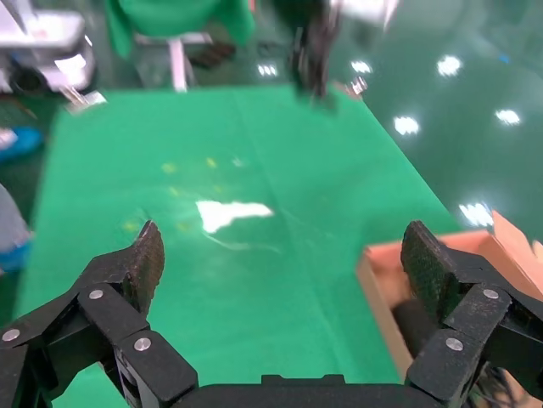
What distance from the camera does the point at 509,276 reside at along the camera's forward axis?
1.495ft

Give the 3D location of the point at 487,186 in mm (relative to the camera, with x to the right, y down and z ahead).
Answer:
(930, -75, 1626)

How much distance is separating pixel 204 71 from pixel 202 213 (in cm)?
185.2

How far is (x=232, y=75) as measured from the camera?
85.30 inches

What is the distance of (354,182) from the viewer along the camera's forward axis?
597 mm

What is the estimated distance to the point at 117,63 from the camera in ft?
7.098

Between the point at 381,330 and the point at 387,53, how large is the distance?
7.765 feet

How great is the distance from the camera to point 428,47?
100.02 inches

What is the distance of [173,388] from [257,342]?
35.1cm

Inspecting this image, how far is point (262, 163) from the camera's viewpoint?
1.985ft

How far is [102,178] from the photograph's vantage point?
545mm

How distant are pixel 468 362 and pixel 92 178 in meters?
0.561

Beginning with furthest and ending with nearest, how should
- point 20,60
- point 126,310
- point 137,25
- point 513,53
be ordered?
point 513,53, point 20,60, point 137,25, point 126,310

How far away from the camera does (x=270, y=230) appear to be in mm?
509

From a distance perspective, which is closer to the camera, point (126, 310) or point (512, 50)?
point (126, 310)

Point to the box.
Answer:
[379,281]

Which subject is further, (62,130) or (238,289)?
(62,130)

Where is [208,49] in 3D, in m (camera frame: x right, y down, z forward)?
(-0.407, -0.987, 2.361)
